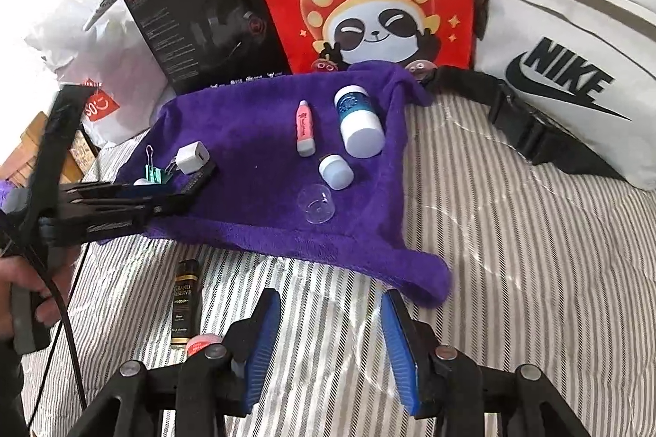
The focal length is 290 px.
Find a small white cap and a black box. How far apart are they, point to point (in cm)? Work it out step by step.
Small white cap: at (335, 172), depth ≈ 23.2 cm
Black box: at (211, 24), depth ≈ 29.4 cm
Offset across the image ≈ 27.2 cm
Depth offset = 29.4 − 23.2 = 6.2 cm
Distance = √(offset across the image² + depth offset²) = √(27.2² + 6.2²) = 27.9 cm
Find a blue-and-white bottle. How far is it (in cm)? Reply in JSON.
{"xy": [358, 120], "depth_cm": 23.7}
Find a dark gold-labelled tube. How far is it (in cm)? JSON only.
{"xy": [184, 298], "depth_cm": 21.6}
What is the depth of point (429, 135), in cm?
26.6
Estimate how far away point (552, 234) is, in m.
0.18
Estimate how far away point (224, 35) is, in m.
0.31
